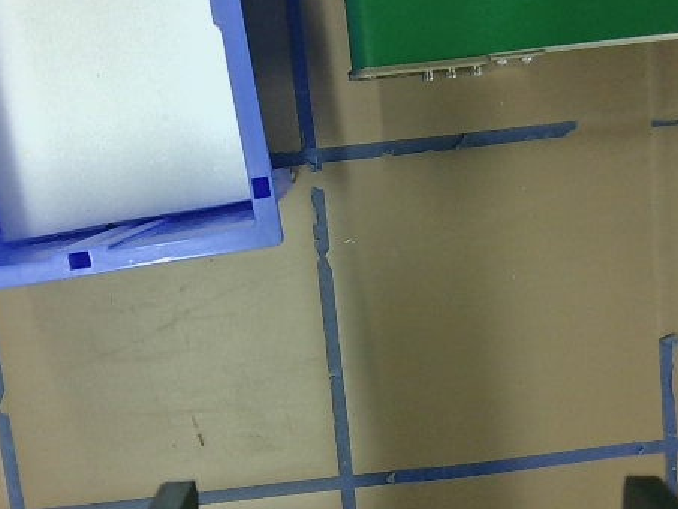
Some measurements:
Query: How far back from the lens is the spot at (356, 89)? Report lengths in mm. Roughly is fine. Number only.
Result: 474
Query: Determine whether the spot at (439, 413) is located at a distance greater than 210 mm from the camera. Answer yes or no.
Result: Yes
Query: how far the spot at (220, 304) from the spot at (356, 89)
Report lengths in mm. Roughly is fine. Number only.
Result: 180
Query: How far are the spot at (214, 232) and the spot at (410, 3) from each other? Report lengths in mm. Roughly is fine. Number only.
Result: 174
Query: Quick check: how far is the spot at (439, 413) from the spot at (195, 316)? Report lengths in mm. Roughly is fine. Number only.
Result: 191
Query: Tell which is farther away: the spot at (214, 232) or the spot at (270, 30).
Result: spot at (270, 30)
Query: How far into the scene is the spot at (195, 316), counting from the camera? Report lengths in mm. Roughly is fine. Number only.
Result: 499
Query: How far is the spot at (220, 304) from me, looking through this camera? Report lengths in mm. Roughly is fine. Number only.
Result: 497
